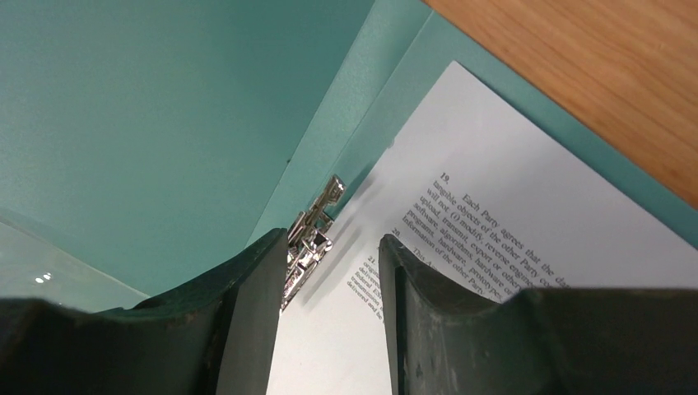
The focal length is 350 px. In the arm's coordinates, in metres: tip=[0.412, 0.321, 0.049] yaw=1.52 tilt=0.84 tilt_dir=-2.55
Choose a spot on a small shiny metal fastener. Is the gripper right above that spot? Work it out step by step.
Small shiny metal fastener: at (309, 242)
Going straight down, the gripper lands at: (364, 221)
Gap right in the image ≈ -0.029 m
Gap up in the image ≈ -0.014 m
Image right, in the arm's axes = (cos(yaw), sin(yaw)) = (cos(1.52), sin(1.52)) = (0.051, 0.999)
Image up, in the arm's axes = (-sin(yaw), cos(yaw)) = (-0.999, 0.051)
Move = gap right * image right + gap up * image up = -0.029 * (0.051, 0.999) + (-0.014) * (-0.999, 0.051) = (0.013, -0.030) m
Goal = tip + move = (0.412, 0.321) + (0.013, -0.030) = (0.425, 0.291) m
Length of the move = sqrt(0.013^2 + (-0.030)^2) = 0.033 m
Lined up (within 0.02 m)? 0.033 >= 0.02, so no
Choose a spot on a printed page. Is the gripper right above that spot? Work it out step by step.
Printed page: at (483, 195)
Going straight down, the gripper lands at: (364, 221)
Gap right in the image ≈ 0.054 m
Gap up in the image ≈ 0.021 m
Image right, in the arm's axes = (cos(yaw), sin(yaw)) = (cos(1.52), sin(1.52)) = (0.051, 0.999)
Image up, in the arm's axes = (-sin(yaw), cos(yaw)) = (-0.999, 0.051)
Move = gap right * image right + gap up * image up = 0.054 * (0.051, 0.999) + 0.021 * (-0.999, 0.051) = (-0.018, 0.055) m
Goal = tip + move = (0.412, 0.321) + (-0.018, 0.055) = (0.394, 0.376) m
Length of the move = sqrt((-0.018)^2 + 0.055^2) = 0.058 m
Lined up (within 0.02 m)? 0.058 >= 0.02, so no
